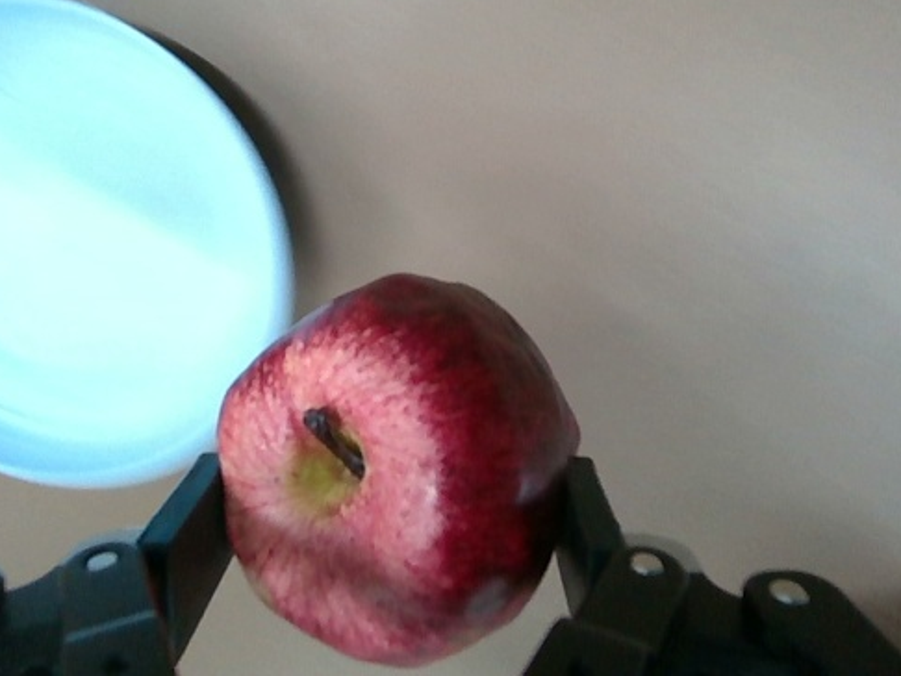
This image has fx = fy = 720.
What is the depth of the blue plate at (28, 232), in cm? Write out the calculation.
Physical size ≈ 19.9 cm
Opposite edges: (66, 0), (66, 486)
Apparent size = 486 - 0 = 486 px
Depth = focal length × physical size / apparent size = 720 × 19.9 / 486 = 29.5 cm
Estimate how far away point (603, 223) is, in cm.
28.5
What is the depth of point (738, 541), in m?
0.32
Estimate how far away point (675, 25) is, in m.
0.26
